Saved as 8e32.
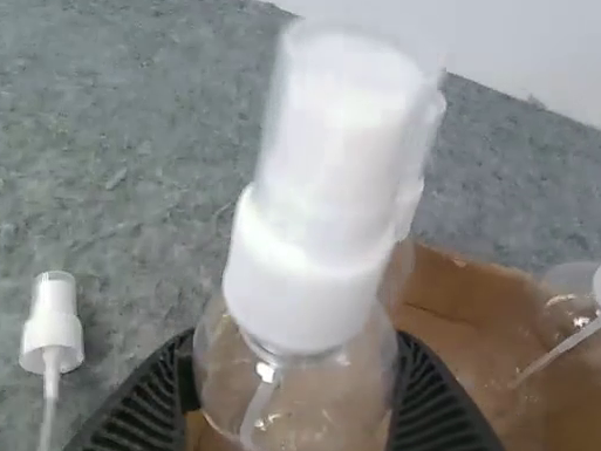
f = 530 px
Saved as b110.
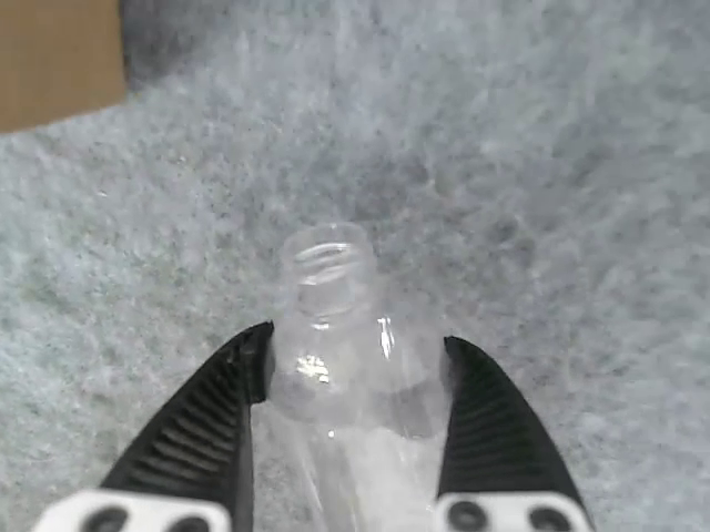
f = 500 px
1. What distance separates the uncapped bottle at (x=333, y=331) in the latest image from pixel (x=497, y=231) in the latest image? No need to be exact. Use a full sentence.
Pixel (x=497, y=231) in the latest image lies at a distance from the uncapped bottle at (x=333, y=331) in the latest image of about 5 cm.
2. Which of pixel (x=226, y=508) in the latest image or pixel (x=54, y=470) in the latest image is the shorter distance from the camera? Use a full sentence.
Out of pixel (x=226, y=508) in the latest image and pixel (x=54, y=470) in the latest image, closest to the camera is pixel (x=226, y=508) in the latest image.
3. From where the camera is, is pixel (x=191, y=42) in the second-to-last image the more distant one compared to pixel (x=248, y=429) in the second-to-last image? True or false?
True.
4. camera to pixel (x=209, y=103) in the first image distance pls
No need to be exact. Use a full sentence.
Along the camera's viewing axis, pixel (x=209, y=103) in the first image is 37 cm out.
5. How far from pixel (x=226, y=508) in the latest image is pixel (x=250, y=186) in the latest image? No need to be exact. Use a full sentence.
Between pixel (x=250, y=186) in the latest image and pixel (x=226, y=508) in the latest image, the distance is 8 cm.
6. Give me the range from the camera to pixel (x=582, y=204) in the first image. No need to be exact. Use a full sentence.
Measured from the camera, pixel (x=582, y=204) in the first image is 37 cm away.
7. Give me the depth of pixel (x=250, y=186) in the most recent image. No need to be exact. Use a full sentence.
The range from the camera to pixel (x=250, y=186) in the most recent image is 13 cm.
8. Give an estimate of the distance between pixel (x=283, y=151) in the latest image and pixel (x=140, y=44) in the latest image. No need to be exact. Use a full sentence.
Measured point to point, pixel (x=283, y=151) in the latest image and pixel (x=140, y=44) in the latest image are 4 cm apart.
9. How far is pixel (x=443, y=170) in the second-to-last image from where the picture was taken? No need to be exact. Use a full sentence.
The range from the camera to pixel (x=443, y=170) in the second-to-last image is 38 cm.
